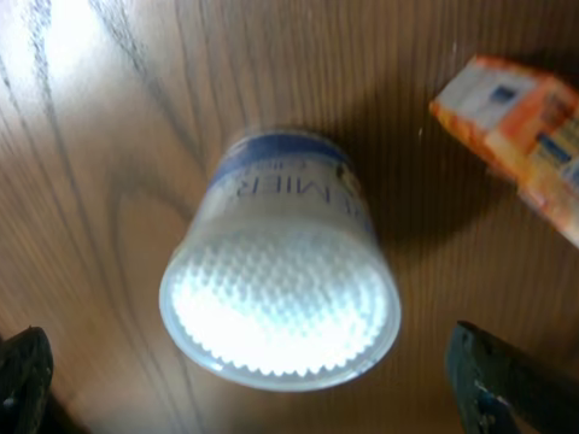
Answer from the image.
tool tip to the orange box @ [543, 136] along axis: 4.4 centimeters
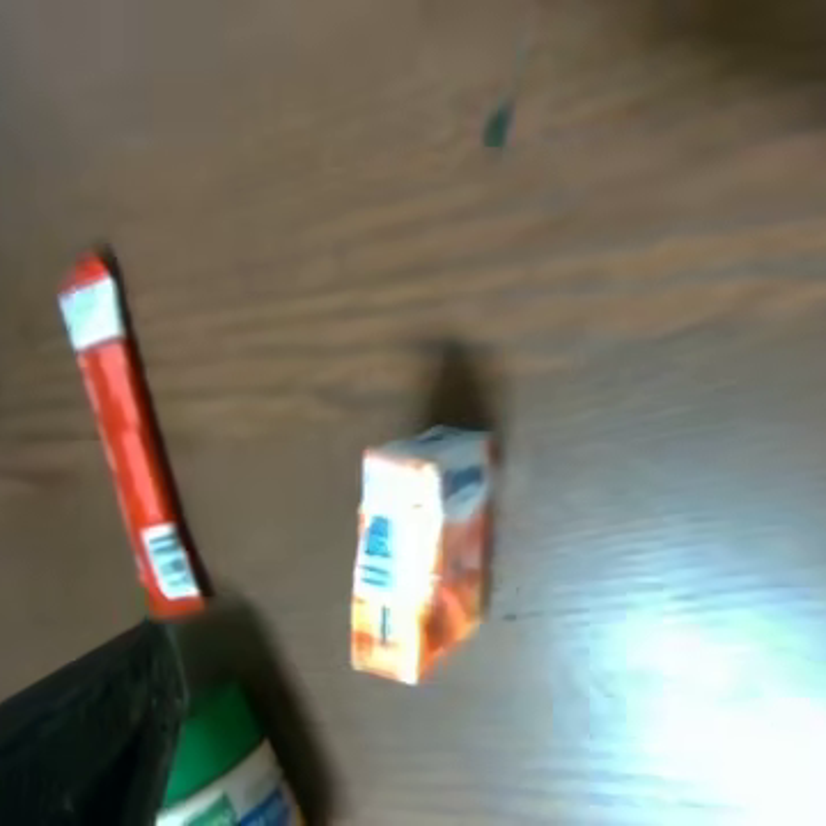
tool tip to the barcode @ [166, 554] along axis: 19.0 centimeters
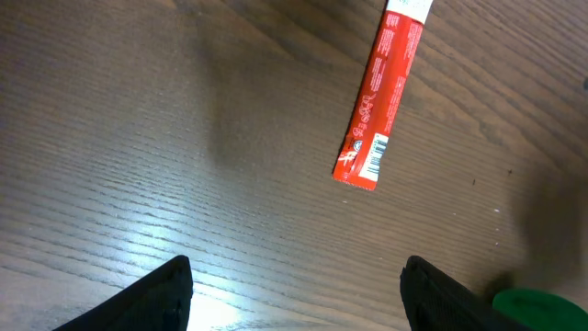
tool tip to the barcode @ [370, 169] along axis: 12.3 centimeters
